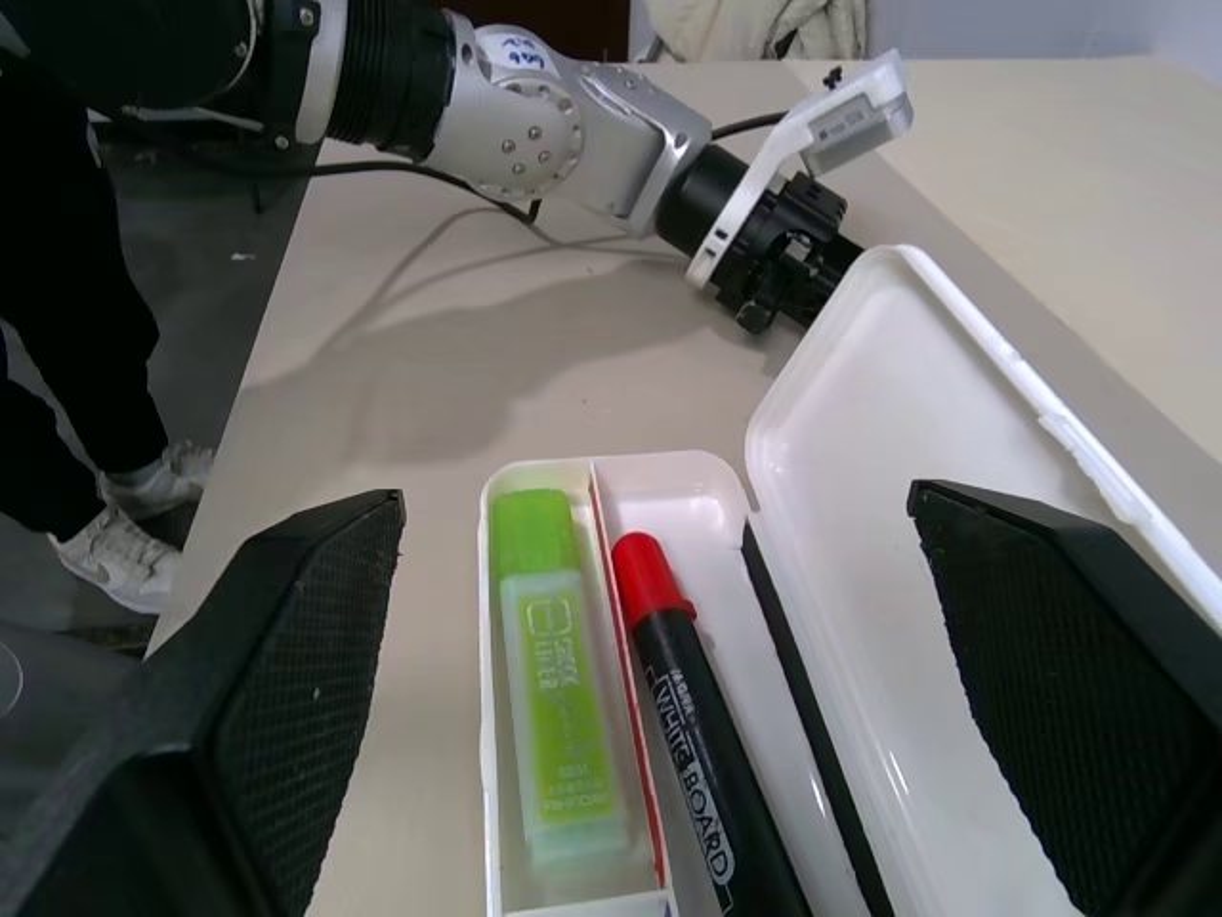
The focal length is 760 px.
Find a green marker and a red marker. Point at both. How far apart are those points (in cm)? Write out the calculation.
Green marker: pixel (575, 816), depth ≈ 17.0 cm
Red marker: pixel (732, 820), depth ≈ 16.9 cm
Gap across the image ≈ 3.5 cm
Depth gap = 17.0 − 16.9 = 0.1 cm
Straight-line distance = √(gap across the image² + depth gap²) = √(3.5² + 0.1²) = 3.5 cm
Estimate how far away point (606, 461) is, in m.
0.256
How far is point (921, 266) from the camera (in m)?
0.188
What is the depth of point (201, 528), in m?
0.271
